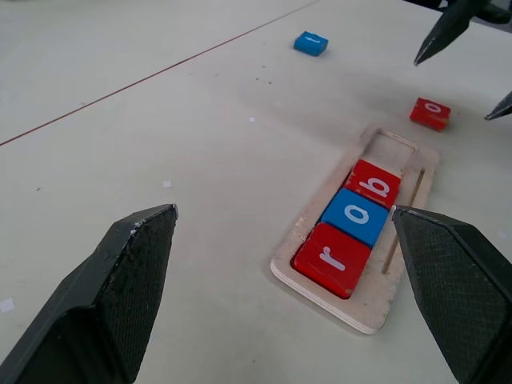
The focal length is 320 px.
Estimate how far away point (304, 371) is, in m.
0.131
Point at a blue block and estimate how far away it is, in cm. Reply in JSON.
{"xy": [353, 214], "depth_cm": 18.2}
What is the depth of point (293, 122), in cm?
25.0
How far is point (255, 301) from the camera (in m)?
0.149
